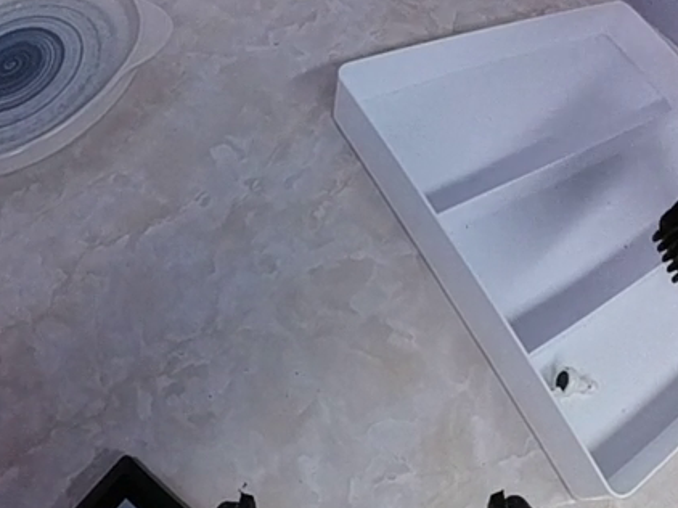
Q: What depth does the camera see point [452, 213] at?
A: About 11.8 in.
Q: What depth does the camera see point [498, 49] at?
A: About 14.5 in.
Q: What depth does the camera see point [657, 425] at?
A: About 10.4 in.
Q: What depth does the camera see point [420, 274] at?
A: About 11.5 in.
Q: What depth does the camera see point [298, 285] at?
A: About 11.1 in.
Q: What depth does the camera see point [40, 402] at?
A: About 9.4 in.
